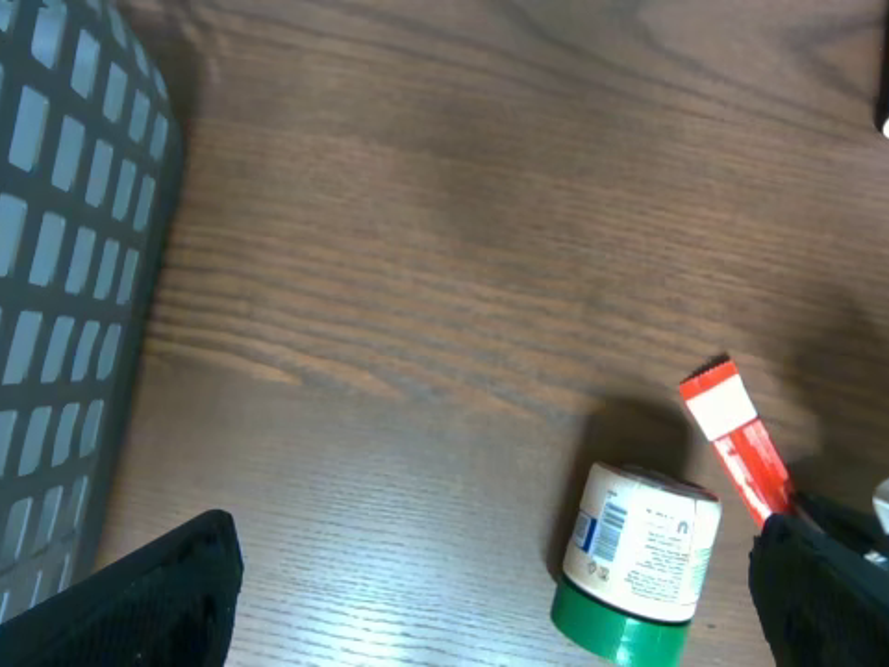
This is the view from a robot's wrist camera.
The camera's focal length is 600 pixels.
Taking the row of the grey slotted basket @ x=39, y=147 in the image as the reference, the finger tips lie below it.
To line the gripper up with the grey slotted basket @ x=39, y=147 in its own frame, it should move 154mm left and 40mm up.
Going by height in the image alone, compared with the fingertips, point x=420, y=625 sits lower.
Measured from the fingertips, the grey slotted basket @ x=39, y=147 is 211mm away.
